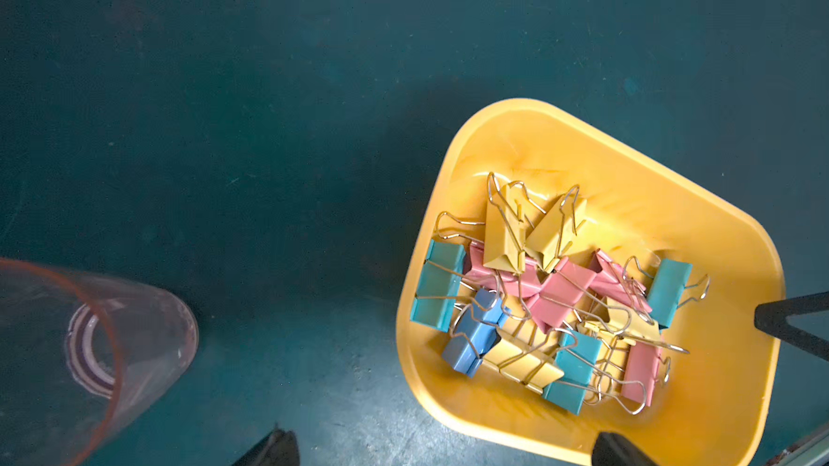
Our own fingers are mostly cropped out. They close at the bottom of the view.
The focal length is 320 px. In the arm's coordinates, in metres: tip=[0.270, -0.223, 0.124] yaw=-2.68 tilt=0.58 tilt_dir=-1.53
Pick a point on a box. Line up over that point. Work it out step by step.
Box: pixel (536, 111)
Going straight down, the gripper lands at: (415, 395)
Gap right in the image ≈ 0.062 m
Gap up in the image ≈ 0.132 m
Image right, in the arm's axes = (cos(yaw), sin(yaw)) = (cos(-2.68), sin(-2.68)) = (-0.895, -0.445)
Image up, in the arm's axes = (-sin(yaw), cos(yaw)) = (0.445, -0.895)
Move = gap right × image right + gap up × image up = 0.062 × (-0.895, -0.445) + 0.132 × (0.445, -0.895) = (0.003, -0.146) m
Target = tip + move = (0.270, -0.223) + (0.003, -0.146) = (0.273, -0.369) m
Length of the move = √(0.003² + (-0.146)²) = 0.146 m
Lined up before moving (within 0.02 m)? 0.146 ≥ 0.02, so no
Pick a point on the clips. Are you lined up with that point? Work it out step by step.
Clips: pixel (550, 301)
Going straight down, the gripper lands at: (415, 395)
Gap right in the image ≈ 0.102 m
Gap up in the image ≈ 0.039 m
Image right, in the arm's axes = (cos(yaw), sin(yaw)) = (cos(-2.68), sin(-2.68)) = (-0.895, -0.445)
Image up, in the arm's axes = (-sin(yaw), cos(yaw)) = (0.445, -0.895)
Move = gap right × image right + gap up × image up = 0.102 × (-0.895, -0.445) + 0.039 × (0.445, -0.895) = (-0.074, -0.080) m
Target = tip + move = (0.270, -0.223) + (-0.074, -0.080) = (0.196, -0.303) m
Length of the move = √((-0.074)² + (-0.080)²) = 0.109 m
Lined up (within 0.02 m)? 0.109 ≥ 0.02, so no
